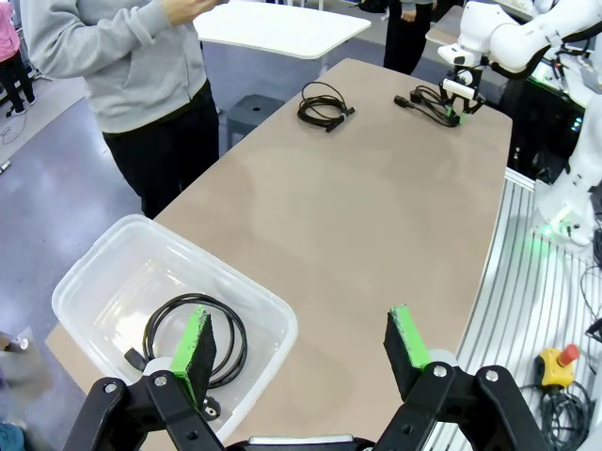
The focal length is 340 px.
the spot at x=538, y=85 z-depth (m): 1.403
range to the spot at x=244, y=83 (m): 2.481
the spot at x=105, y=113 or the spot at x=88, y=350 in front: spot at x=88, y=350
